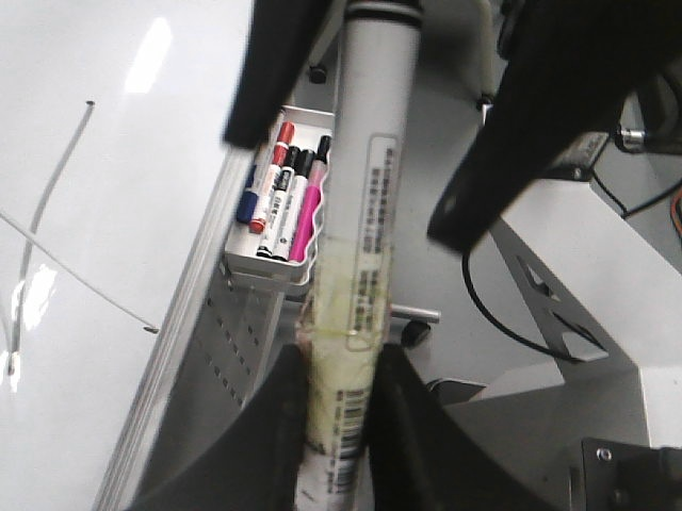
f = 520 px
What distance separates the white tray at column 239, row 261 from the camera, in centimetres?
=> 51.7cm
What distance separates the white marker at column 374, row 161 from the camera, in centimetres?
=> 9.1cm
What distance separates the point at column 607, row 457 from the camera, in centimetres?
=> 33.4cm
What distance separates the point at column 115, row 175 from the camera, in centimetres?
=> 31.0cm
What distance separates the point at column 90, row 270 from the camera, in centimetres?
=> 28.5cm
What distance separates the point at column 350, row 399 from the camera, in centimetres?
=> 10.2cm
